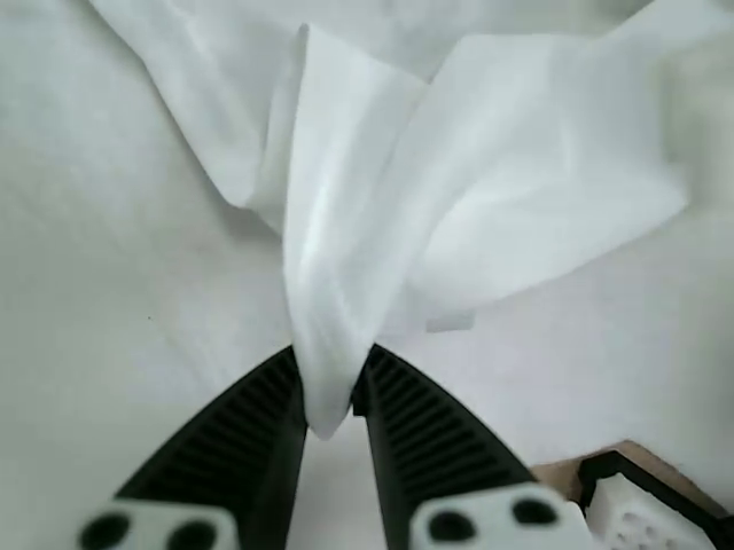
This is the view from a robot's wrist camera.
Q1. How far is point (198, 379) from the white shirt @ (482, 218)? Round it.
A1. I get 12 centimeters.

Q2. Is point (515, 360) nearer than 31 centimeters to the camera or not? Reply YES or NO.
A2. YES.

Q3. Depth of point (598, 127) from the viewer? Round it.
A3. Roughly 15 centimeters from the viewpoint.

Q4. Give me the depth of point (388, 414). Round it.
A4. Roughly 10 centimeters from the viewpoint.

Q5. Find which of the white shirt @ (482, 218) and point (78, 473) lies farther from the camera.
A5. Point (78, 473).

